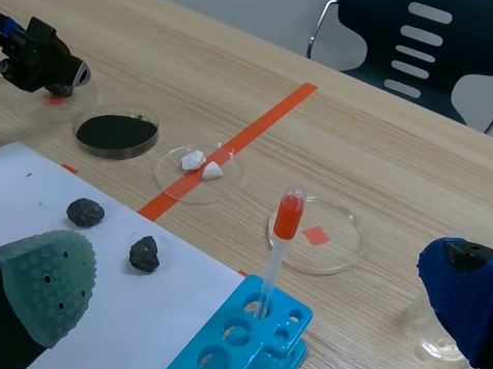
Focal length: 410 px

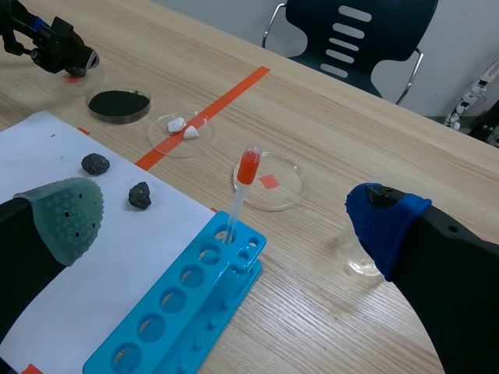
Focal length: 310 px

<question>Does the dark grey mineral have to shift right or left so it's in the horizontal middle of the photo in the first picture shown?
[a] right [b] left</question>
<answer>[a]</answer>
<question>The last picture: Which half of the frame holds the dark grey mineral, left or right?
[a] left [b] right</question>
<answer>[a]</answer>
